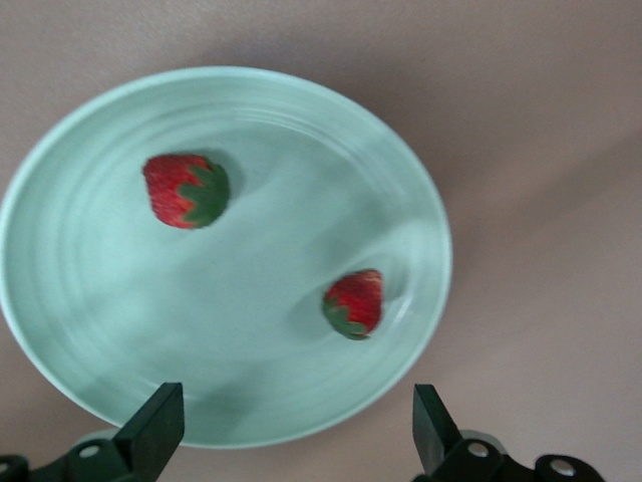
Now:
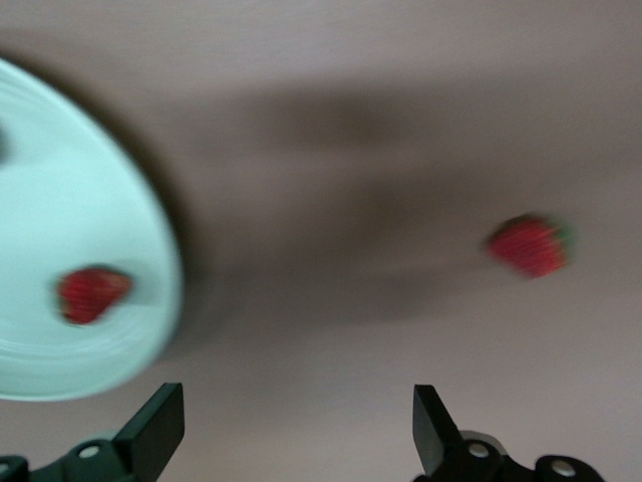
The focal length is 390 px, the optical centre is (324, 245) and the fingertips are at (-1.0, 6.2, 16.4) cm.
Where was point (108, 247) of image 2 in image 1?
[348, 254]
